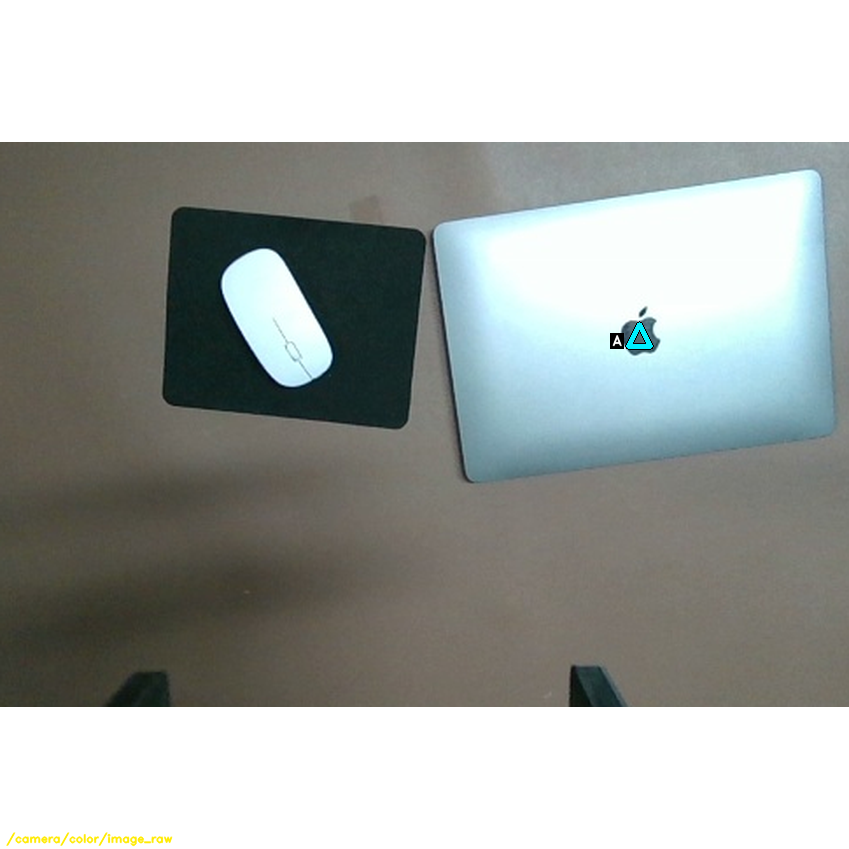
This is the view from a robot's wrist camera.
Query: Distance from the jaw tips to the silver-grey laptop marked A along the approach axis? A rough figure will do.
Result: 39 centimetres from the fingertips.
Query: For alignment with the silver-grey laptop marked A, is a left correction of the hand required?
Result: No.
